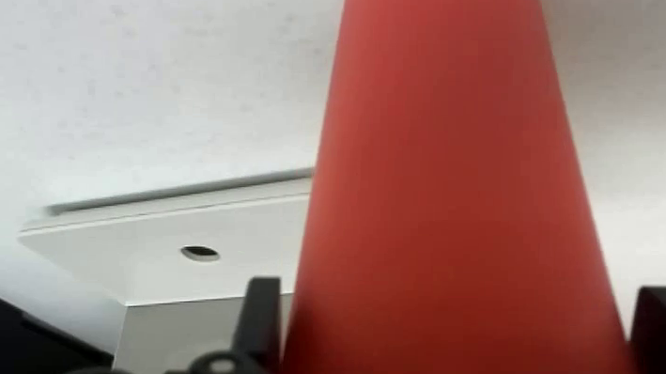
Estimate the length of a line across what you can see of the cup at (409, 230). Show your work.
Physical size: about 6.7 cm
Edge pixels: (300, 259), (583, 186)
Apparent size = sqrt((583 - 300)^2 + (259 - 186)^2) = 292 px
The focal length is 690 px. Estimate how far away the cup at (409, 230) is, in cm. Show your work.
Distance from the camera = focal length * physical size / apparent size = 690 * 6.7 / 292 = 15.8 cm
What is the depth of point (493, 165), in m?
0.149
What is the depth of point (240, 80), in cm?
27.0
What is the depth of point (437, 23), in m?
0.175
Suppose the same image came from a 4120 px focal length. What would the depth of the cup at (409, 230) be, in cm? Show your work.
Distance from the camera = focal length * physical size / apparent size = 4120 * 6.7 / 292 = 94.5 cm
